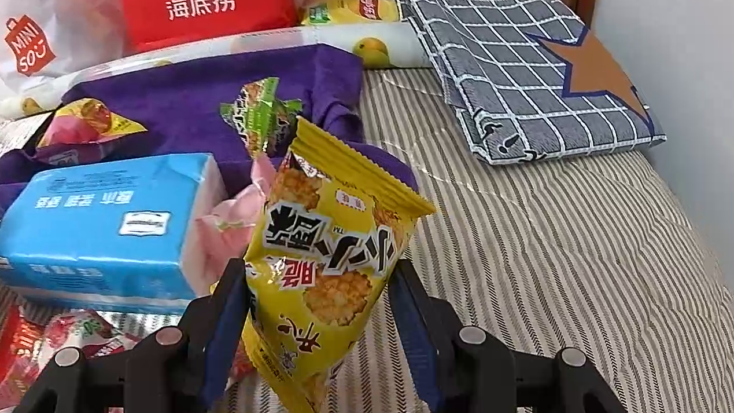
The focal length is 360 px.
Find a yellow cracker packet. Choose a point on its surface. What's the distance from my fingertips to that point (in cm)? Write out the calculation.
Where the fingertips would meet: at (322, 275), depth ~ 12.9 cm
Yellow cracker packet: at (329, 238), depth ~ 9.5 cm
Ahead = object depth - fingertip depth = 9.5 - 12.9 = -3.4 cm
Right of the fingertips ~ 0.2 cm
Down from the fingertips ~ -2.0 cm
Total distance = sqrt(ahead**2 + right**2 + down**2) = sqrt((-3.4)**2 + 0.2**2 + (-2.0)**2) = 3.9 cm
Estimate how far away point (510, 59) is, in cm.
33.1
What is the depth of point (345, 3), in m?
0.462
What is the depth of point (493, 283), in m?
0.188
